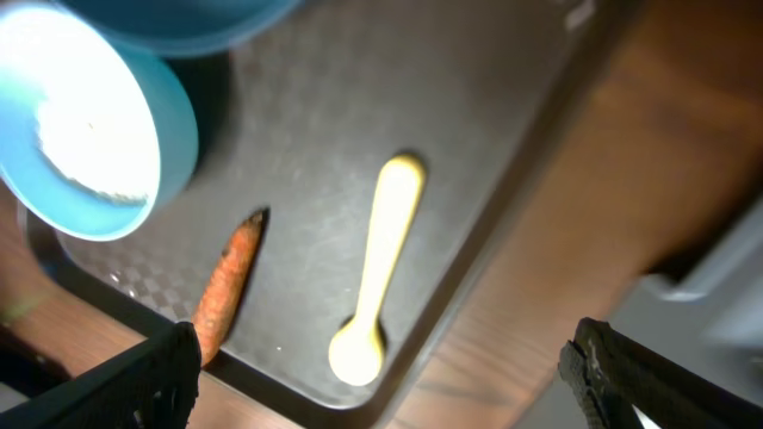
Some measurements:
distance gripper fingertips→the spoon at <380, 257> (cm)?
The gap is 12.7 cm.
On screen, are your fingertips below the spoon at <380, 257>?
Yes.
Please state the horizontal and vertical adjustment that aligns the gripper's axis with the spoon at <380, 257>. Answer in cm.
Move the gripper 0.1 cm right and 4.4 cm down.
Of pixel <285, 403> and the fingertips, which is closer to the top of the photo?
The fingertips are closer to the top edge than pixel <285, 403>.
